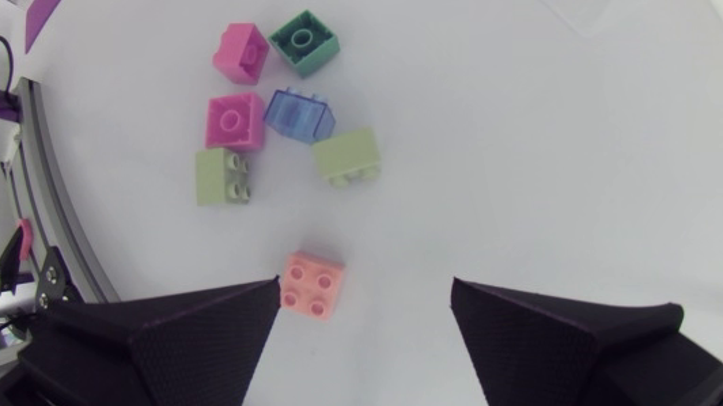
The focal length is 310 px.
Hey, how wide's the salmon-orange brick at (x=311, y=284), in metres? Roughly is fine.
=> 0.03 m, roughly.
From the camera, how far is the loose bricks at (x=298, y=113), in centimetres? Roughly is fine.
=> Looks like 15 cm.
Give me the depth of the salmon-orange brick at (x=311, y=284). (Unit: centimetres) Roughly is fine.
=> It's about 16 cm away.
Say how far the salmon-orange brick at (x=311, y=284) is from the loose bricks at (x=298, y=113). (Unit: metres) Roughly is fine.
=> The distance is about 0.09 m.
